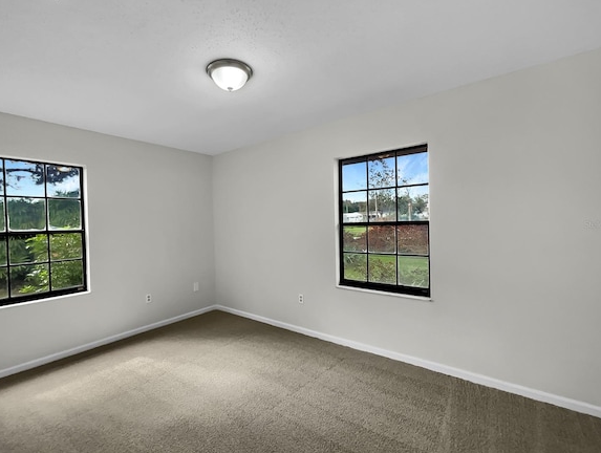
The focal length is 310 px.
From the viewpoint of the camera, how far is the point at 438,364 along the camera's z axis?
2867 mm

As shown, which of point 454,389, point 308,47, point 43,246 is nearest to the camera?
point 308,47

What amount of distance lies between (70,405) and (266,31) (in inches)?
121

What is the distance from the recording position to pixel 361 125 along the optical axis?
10.8 ft

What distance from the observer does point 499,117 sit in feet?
8.30

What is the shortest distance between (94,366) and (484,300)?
369 centimetres

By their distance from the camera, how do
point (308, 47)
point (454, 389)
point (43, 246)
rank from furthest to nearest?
1. point (43, 246)
2. point (454, 389)
3. point (308, 47)

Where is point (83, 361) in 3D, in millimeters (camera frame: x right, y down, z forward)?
(-2262, 1399, 3099)

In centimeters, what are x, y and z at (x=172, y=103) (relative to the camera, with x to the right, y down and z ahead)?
(-121, -116, 281)

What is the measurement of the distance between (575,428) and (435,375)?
92 centimetres

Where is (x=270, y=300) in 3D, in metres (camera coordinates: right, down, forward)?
(-0.43, 1.02, 4.21)

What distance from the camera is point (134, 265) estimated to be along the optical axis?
152 inches

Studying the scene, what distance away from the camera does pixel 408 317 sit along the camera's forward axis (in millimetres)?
3031

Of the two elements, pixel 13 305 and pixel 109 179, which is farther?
pixel 109 179

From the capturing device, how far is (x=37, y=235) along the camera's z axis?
123 inches

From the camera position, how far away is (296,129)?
374 centimetres

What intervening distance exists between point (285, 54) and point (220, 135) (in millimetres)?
2010

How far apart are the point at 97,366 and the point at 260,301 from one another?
2013mm

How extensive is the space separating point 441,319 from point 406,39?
2.30 meters

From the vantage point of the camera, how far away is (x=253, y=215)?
4341 millimetres

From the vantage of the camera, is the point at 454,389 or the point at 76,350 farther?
the point at 76,350

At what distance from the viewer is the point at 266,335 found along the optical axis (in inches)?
150

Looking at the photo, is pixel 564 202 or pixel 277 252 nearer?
pixel 564 202
